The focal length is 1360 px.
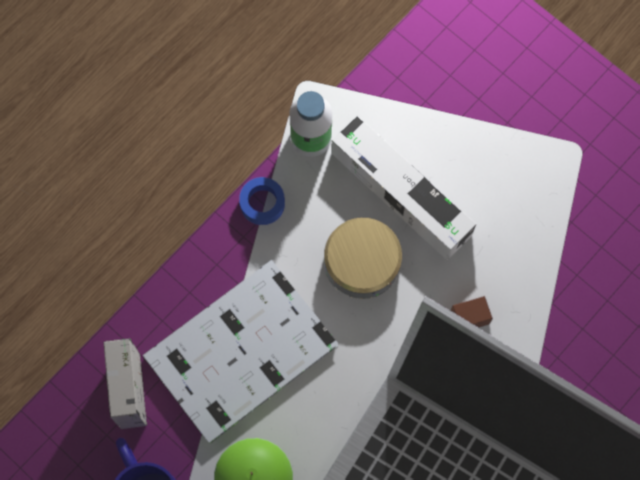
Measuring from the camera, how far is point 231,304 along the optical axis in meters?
1.488

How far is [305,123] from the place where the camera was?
1.472 m

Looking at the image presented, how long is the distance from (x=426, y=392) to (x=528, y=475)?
13.8cm

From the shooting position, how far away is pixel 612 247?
1520mm

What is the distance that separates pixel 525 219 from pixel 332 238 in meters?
0.222

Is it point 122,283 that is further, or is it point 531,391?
point 122,283

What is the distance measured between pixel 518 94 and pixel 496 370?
1.272ft

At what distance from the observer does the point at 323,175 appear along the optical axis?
154.3 centimetres

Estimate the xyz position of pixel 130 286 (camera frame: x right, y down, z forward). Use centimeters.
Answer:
(-33.4, 8.2, 240.7)

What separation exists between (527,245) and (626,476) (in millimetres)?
296

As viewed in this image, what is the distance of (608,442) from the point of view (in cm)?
131.4

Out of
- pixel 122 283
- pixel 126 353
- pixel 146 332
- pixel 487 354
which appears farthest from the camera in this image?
pixel 122 283

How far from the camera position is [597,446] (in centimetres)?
133.1

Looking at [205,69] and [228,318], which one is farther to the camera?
[205,69]

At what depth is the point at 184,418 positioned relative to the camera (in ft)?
4.805

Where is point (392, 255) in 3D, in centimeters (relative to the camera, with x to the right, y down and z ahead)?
(7.9, 1.7, 148.0)

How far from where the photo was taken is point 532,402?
1.336 m
